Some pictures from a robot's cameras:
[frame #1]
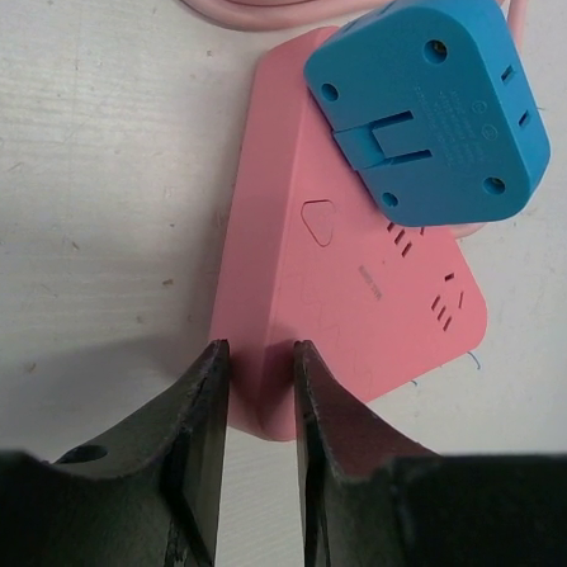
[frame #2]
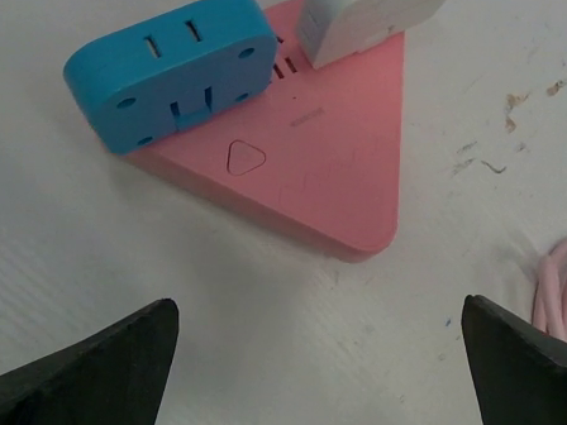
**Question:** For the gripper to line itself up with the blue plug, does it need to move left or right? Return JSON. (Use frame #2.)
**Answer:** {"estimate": "left"}

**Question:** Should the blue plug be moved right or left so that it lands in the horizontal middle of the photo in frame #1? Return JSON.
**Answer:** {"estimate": "left"}

